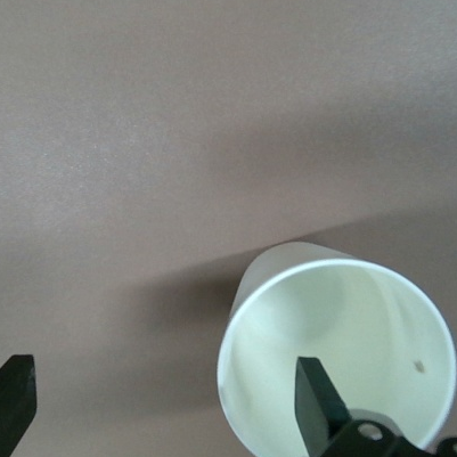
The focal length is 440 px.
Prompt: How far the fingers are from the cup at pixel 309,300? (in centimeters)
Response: 9.4 cm.

